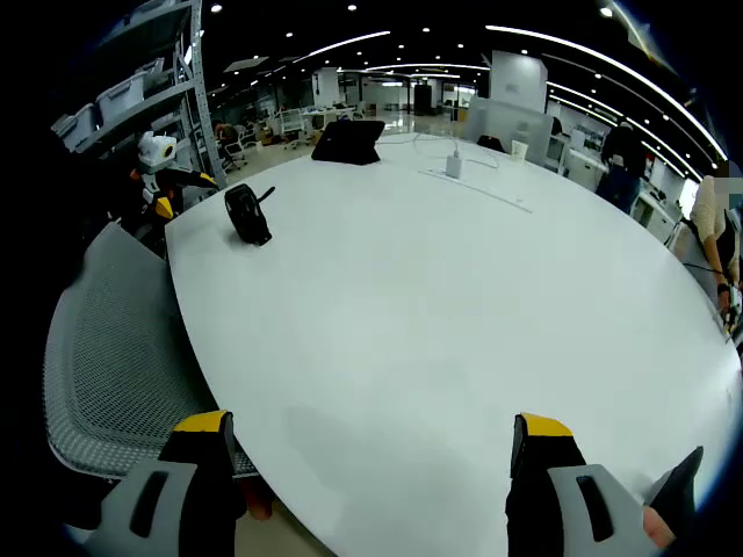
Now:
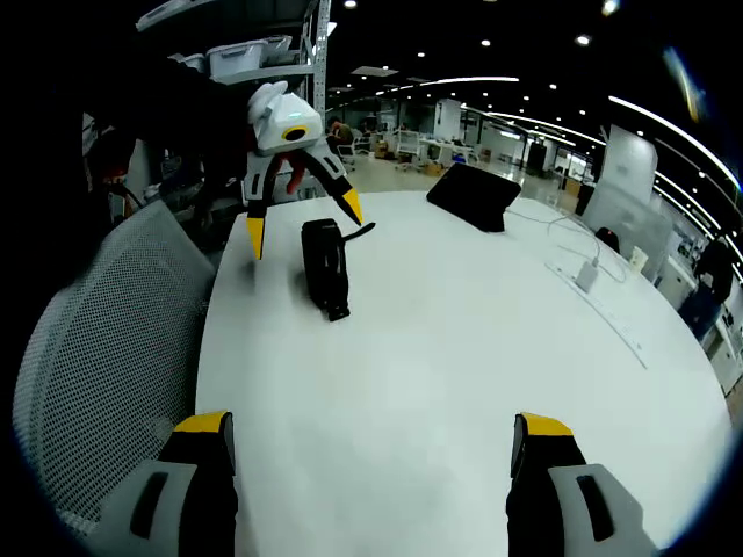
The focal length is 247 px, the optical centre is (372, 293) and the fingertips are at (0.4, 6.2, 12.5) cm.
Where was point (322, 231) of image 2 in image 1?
[240, 192]
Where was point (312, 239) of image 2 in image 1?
[235, 199]
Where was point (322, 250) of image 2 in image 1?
[243, 203]
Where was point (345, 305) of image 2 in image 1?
[268, 234]
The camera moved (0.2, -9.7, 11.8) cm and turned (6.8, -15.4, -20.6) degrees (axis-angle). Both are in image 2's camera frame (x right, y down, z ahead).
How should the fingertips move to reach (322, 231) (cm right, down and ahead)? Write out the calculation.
Same point in image 1: (240, 192)
Lens distortion: too large to triangulate
Depth by eye ~ 25.7 cm
Right of the camera ~ -5.5 cm
Down from the camera ~ -6.7 cm
From the fingertips = (right, down, depth) - fingertips = (-5.5, -6.7, 25.7) - (0.4, 6.2, 12.5) = (-5.9, -12.9, 13.2) cm
If I closed now, would that point be between the fingertips? no
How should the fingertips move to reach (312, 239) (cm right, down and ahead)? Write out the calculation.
Same point in image 1: (235, 199)
Lens distortion: too large to triangulate
Depth by eye ~ 25.7 cm
Right of the camera ~ -6.5 cm
Down from the camera ~ -5.9 cm
From the fingertips = (right, down, depth) - fingertips = (-6.5, -5.9, 25.7) - (0.4, 6.2, 12.5) = (-6.9, -12.1, 13.2) cm
If I closed now, would that point be between the fingertips? no
